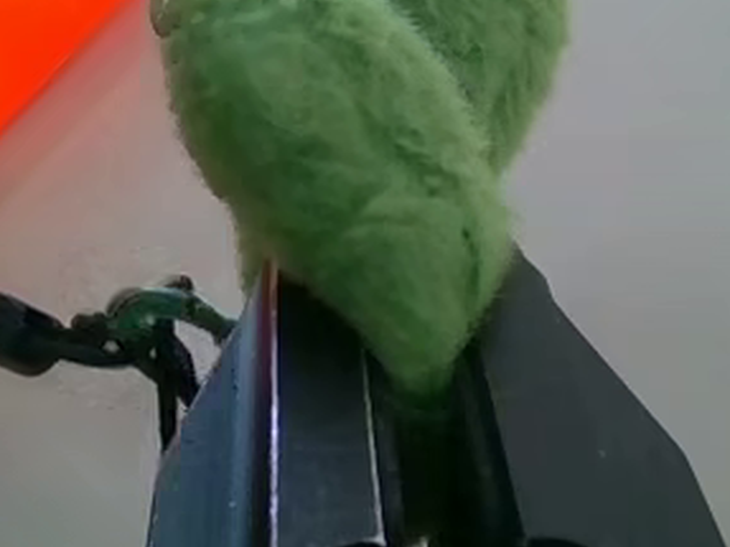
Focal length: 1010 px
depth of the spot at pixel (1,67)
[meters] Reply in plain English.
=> By my estimate, the spot at pixel (1,67) is 0.203 metres from the camera.
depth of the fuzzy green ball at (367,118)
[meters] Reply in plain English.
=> By my estimate, the fuzzy green ball at (367,118) is 0.069 metres from the camera.
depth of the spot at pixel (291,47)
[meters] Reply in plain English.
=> By my estimate, the spot at pixel (291,47) is 0.069 metres from the camera.
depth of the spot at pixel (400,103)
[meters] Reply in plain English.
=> By my estimate, the spot at pixel (400,103) is 0.070 metres from the camera.
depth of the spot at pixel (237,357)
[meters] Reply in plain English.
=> By my estimate, the spot at pixel (237,357) is 0.069 metres from the camera.
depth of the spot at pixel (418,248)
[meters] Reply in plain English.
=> By my estimate, the spot at pixel (418,248) is 0.069 metres from the camera.
